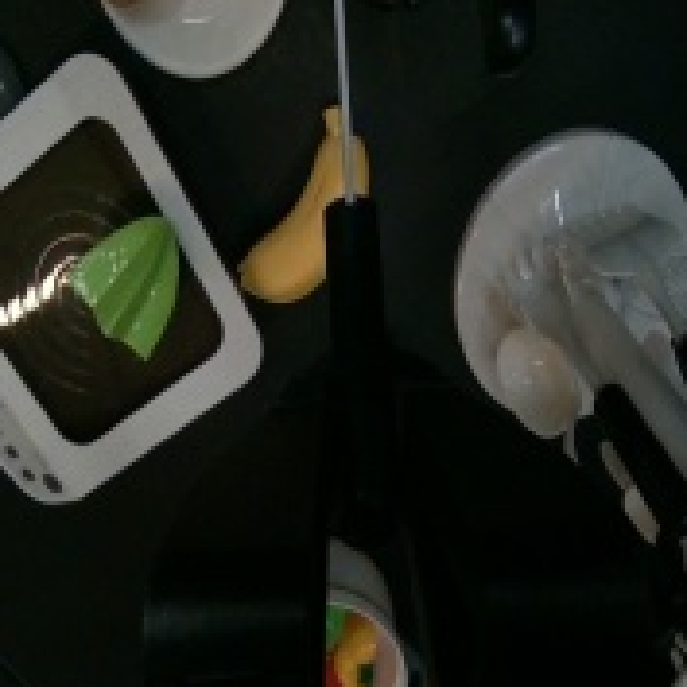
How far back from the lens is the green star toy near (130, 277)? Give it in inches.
11.2 inches

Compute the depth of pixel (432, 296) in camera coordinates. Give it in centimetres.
36.5 centimetres

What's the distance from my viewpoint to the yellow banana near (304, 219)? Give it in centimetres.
31.7 centimetres

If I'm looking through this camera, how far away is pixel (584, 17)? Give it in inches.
12.3 inches

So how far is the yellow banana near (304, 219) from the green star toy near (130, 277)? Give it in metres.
0.090 metres

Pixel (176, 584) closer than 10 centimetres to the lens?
yes

